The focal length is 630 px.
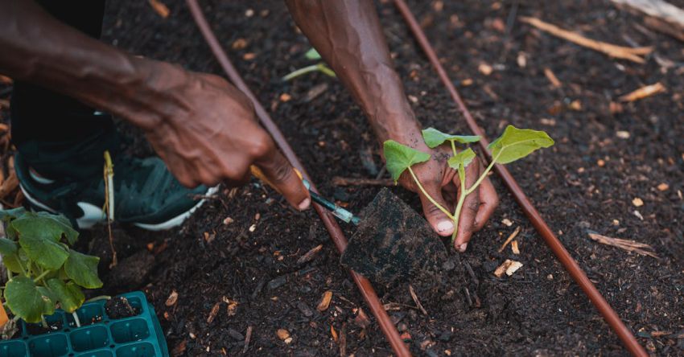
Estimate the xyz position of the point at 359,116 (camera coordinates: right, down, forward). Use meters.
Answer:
(0.07, -0.26, 2.62)

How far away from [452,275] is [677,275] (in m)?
0.82

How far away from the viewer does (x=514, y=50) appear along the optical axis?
10.5 ft

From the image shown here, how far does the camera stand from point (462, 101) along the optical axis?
2.70 metres

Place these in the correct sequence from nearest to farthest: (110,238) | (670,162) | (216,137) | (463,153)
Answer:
1. (216,137)
2. (463,153)
3. (110,238)
4. (670,162)

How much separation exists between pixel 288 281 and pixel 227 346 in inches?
11.1

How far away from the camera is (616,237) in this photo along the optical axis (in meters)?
2.25

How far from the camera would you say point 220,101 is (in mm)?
1554

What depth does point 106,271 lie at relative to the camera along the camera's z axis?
2238 millimetres

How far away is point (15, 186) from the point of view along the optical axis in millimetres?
2498

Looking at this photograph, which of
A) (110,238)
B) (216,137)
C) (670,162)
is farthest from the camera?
(670,162)

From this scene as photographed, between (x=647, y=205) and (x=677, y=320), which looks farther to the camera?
(x=647, y=205)

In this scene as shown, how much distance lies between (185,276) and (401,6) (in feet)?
5.69

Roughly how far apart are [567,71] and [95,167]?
7.30 ft

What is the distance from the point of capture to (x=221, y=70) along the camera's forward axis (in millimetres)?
2855

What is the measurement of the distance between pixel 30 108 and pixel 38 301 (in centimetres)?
67

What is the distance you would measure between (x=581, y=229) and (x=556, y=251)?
0.24 meters

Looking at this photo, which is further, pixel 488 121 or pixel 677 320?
pixel 488 121

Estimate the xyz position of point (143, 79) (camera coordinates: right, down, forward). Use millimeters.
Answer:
(-473, -237, 1497)

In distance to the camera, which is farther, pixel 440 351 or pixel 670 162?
pixel 670 162

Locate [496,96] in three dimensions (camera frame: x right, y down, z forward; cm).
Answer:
(71, -38, 290)

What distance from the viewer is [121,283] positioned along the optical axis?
7.14ft

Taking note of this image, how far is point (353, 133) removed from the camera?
2555 mm
